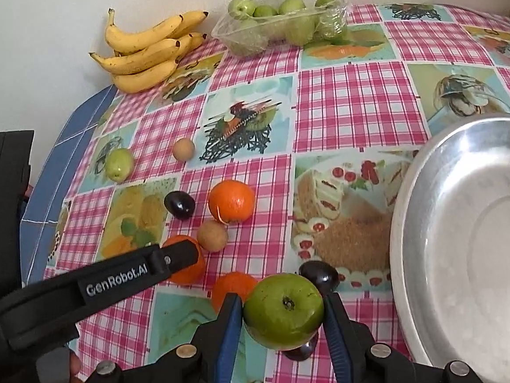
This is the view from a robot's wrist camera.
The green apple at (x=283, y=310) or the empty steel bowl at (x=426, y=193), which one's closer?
the green apple
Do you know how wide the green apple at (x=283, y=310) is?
about 0.033 meters
